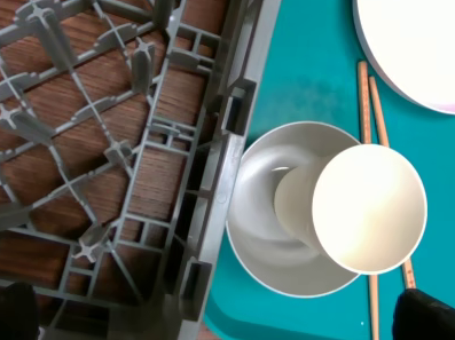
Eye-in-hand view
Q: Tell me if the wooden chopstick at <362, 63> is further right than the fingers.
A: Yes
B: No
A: A
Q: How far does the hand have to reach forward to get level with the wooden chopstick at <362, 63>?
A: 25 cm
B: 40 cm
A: A
